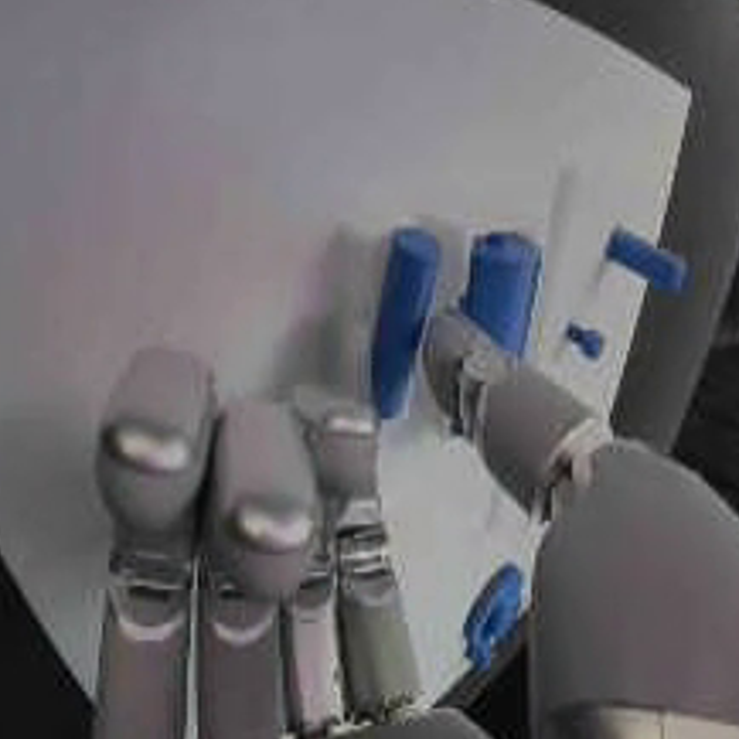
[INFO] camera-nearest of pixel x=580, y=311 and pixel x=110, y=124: pixel x=110, y=124
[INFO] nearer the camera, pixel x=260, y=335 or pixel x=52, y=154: pixel x=52, y=154
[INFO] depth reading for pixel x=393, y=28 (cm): 12.0
